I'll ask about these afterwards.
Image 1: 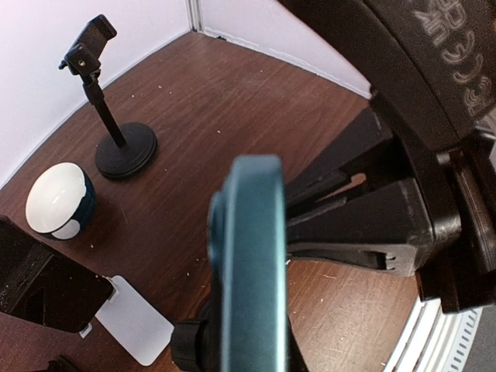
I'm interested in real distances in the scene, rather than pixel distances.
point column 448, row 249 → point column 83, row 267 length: 0.248 m.
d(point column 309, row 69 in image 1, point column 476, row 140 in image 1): 0.565 m.
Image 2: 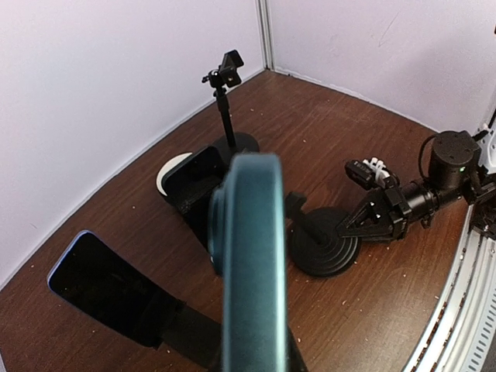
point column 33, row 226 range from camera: 0.474 m.
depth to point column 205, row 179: 0.278 m.
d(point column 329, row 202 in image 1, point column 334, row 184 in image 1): 0.010 m.
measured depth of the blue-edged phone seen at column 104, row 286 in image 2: 0.216 m.
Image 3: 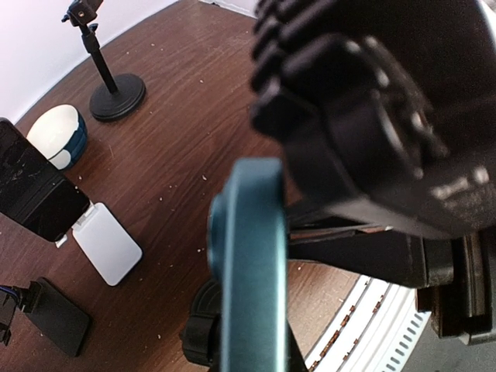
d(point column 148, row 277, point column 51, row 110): 0.322 m.
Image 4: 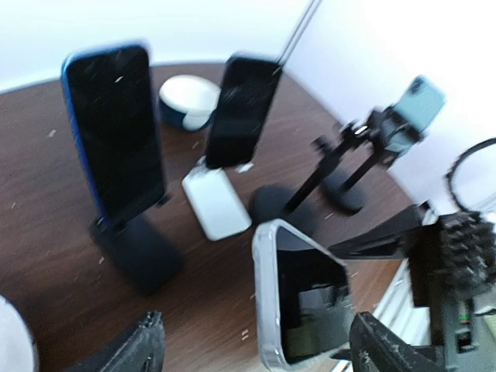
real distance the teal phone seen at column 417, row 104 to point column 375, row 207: 0.266 m.
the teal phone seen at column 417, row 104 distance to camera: 0.375 m.
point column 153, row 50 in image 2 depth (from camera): 0.533 m.
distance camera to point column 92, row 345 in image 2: 0.335 m.
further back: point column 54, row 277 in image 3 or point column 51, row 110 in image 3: Point column 51, row 110 in image 3.
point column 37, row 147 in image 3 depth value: 0.302 m.
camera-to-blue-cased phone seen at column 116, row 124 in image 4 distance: 0.170 m.
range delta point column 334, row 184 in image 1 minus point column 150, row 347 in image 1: -0.157 m.
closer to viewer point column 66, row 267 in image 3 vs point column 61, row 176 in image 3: Point column 61, row 176 in image 3.
